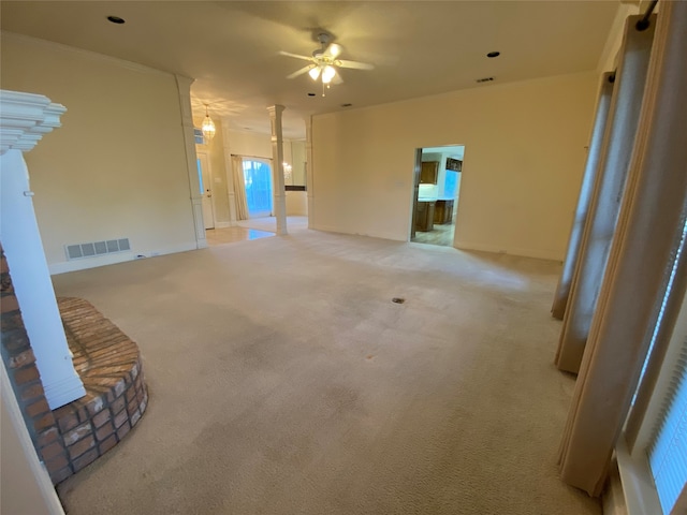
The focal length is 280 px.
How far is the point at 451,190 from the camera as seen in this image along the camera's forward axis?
1112cm

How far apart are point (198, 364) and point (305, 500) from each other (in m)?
1.24

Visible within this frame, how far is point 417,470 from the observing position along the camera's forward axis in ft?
4.19

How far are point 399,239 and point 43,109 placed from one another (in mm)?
5868

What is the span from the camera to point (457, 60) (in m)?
3.81

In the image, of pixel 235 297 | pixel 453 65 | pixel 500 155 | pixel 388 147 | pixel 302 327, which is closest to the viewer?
pixel 302 327

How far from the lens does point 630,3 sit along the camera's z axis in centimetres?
243

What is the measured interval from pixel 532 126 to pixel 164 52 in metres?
5.54

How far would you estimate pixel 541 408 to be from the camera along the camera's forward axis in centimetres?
165

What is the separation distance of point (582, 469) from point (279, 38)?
4.36 meters

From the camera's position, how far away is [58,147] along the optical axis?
3.75m

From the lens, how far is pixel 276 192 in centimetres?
661

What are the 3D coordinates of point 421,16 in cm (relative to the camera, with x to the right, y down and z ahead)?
(77, -239, 282)

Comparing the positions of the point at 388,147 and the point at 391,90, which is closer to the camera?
the point at 391,90

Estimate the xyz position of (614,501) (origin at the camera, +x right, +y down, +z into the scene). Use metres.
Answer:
(1.01, 0.91, 1.06)

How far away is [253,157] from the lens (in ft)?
31.3

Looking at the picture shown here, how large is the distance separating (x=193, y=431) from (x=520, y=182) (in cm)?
557

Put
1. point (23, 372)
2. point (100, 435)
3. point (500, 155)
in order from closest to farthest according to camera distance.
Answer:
point (23, 372) → point (100, 435) → point (500, 155)

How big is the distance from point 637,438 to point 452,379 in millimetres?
889

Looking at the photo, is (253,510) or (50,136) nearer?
(253,510)

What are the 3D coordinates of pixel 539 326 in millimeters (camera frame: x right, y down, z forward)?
(1781, 629, 2586)

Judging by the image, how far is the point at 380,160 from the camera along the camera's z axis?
248 inches
